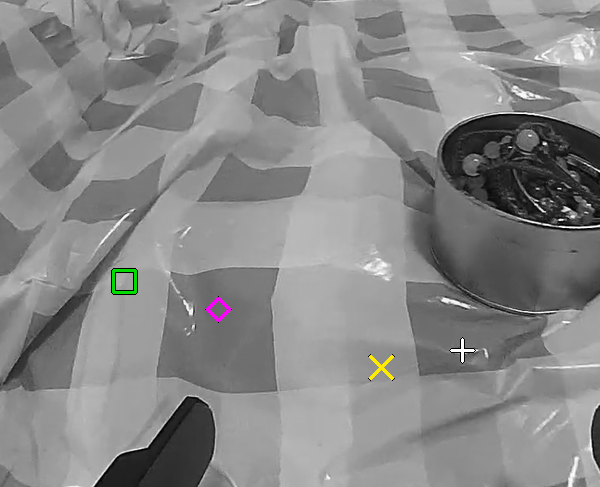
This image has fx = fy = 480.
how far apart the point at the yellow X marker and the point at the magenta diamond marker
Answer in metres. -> 0.077
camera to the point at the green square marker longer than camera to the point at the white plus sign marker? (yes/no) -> yes
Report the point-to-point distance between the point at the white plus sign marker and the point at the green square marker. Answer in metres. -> 0.163
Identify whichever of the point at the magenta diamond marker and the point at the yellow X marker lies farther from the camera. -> point at the magenta diamond marker
